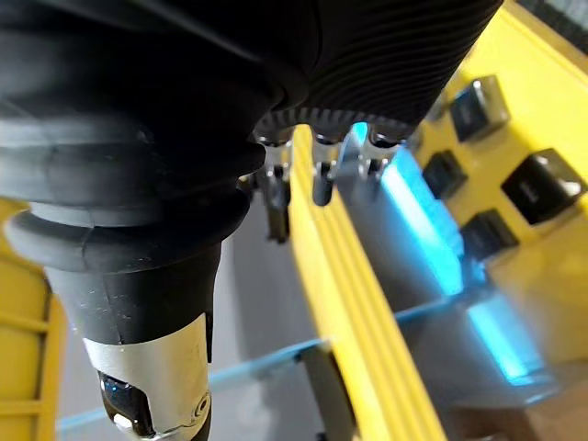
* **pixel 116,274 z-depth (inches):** 2.5
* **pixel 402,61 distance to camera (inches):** 2.8
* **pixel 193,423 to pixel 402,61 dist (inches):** 5.5
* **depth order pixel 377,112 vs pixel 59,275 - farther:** pixel 377,112
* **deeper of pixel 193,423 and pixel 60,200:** pixel 193,423
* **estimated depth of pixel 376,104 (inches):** 3.5
